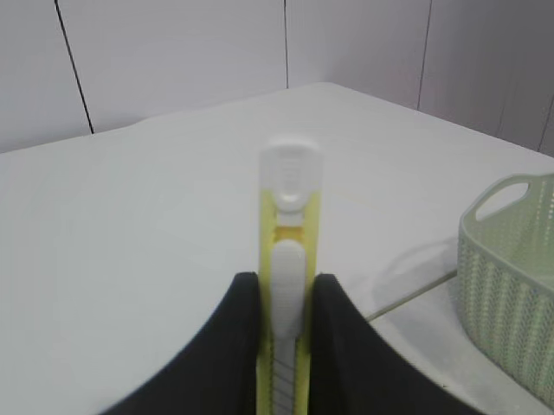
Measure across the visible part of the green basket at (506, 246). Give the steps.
True size ≈ 13.2 cm
Edges: (505, 178), (505, 371)
Apparent size = 371 − 178 = 193 px
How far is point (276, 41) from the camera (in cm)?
85.4
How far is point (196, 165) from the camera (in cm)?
59.4
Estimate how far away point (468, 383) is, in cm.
28.2
